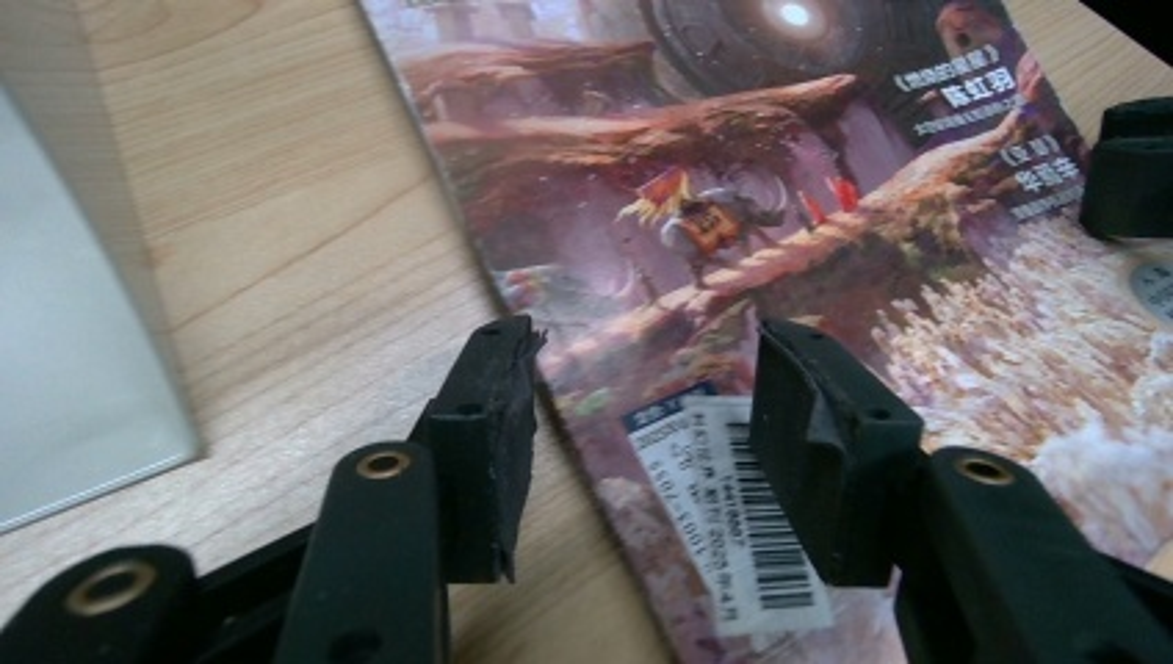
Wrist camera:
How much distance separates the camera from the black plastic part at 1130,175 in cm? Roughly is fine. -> 15 cm
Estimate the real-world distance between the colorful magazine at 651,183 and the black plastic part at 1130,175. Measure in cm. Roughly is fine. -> 12 cm
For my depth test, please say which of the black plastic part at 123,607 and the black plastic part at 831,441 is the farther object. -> the black plastic part at 831,441
